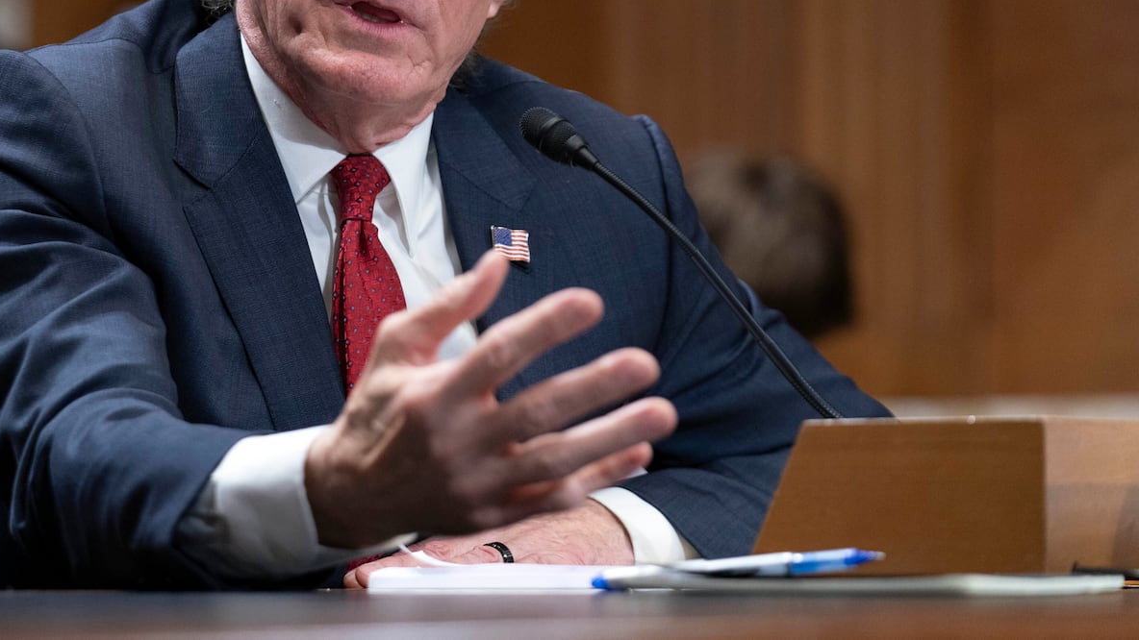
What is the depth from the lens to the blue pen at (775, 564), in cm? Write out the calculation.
Opposite edges: (670, 570), (884, 557)
True size across the line of sight: about 9.5 cm
Size in the image = sqrt((884 - 670)^2 + (570 - 557)^2) = 214 px
Focal length: about 6340 px
Distance = focal length * true size / size in the image = 6340 * 9.5 / 214 = 281.4 cm
